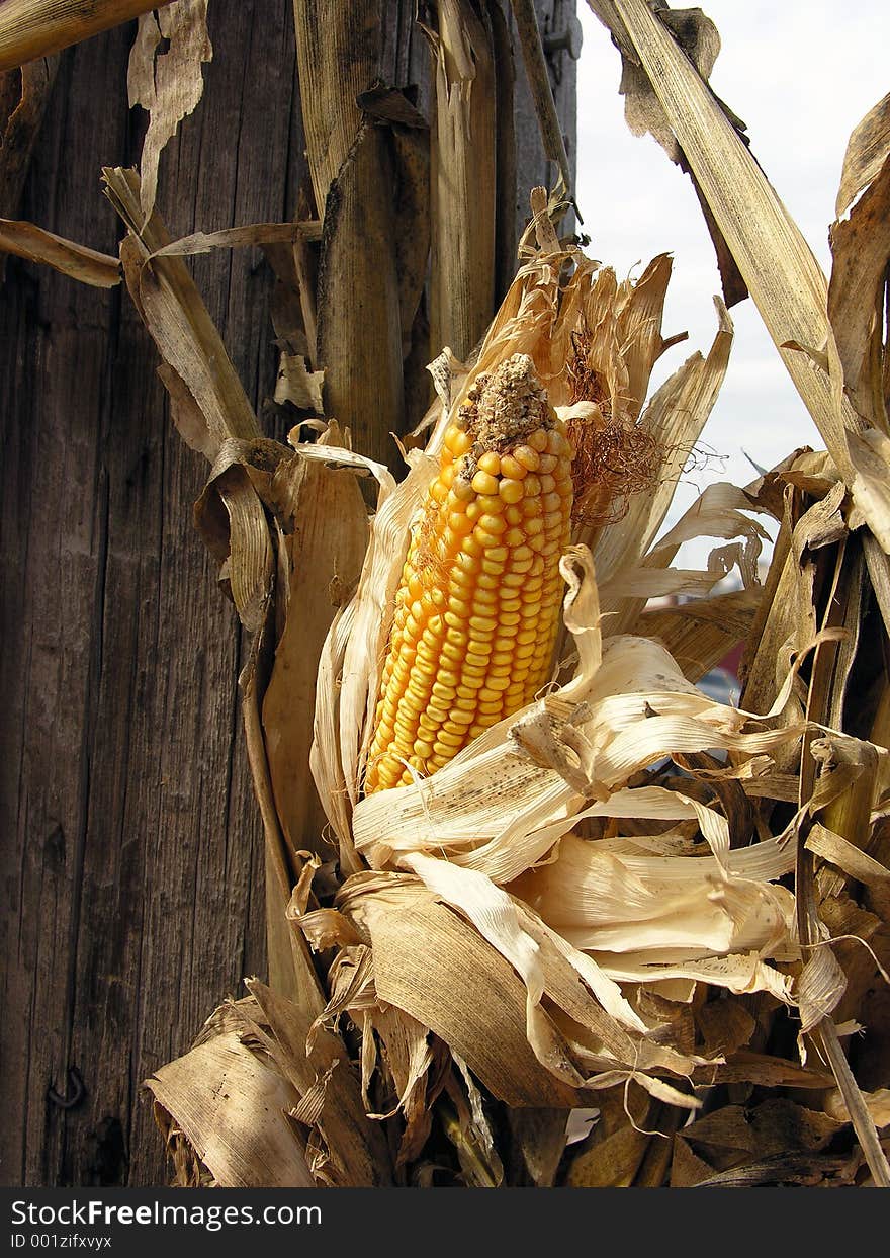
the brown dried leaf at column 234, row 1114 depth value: 0.519 m
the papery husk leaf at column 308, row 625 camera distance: 0.564 m
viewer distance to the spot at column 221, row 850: 0.632 m
